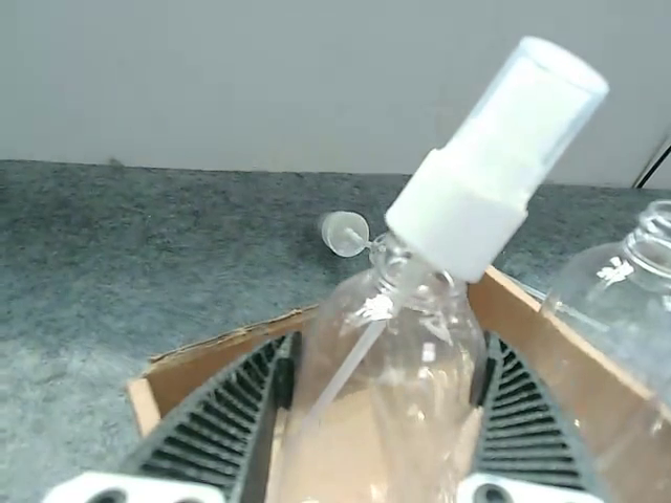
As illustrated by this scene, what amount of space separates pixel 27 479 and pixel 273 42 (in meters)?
0.26

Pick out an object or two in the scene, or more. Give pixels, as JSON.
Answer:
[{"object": "clear bottle", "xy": [419, 313]}, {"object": "open-necked bottle", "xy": [619, 303]}]

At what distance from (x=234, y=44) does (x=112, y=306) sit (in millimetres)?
173

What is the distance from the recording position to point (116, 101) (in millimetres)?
299

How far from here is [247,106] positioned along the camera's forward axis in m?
0.32

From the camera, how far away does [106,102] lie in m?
0.30

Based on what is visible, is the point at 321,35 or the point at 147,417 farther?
the point at 321,35

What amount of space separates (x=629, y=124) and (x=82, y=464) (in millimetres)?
419

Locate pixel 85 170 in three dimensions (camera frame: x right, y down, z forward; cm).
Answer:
(-17.1, -5.4, 31.0)

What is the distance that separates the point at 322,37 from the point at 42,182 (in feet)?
0.64

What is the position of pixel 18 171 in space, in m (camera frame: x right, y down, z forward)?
(-0.207, -0.051, 0.298)

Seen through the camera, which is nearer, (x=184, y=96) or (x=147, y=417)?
(x=147, y=417)

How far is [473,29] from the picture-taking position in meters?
0.31

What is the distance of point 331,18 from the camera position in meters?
0.29

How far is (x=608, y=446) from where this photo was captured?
0.579 feet

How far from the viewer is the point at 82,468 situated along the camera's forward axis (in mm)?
161

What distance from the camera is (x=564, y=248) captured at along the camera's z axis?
1.040 ft

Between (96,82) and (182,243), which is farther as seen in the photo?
(96,82)
